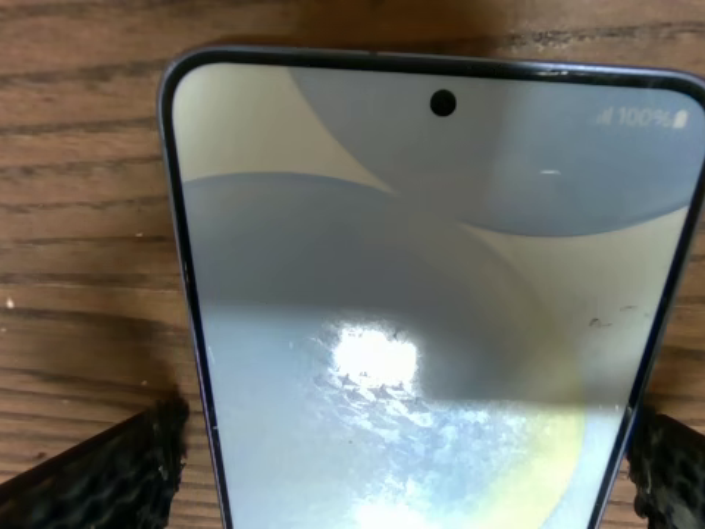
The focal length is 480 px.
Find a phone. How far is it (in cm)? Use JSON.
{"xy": [439, 204], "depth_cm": 6.8}
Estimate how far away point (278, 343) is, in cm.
7.8
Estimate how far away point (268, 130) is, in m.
0.06
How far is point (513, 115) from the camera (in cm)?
6.2
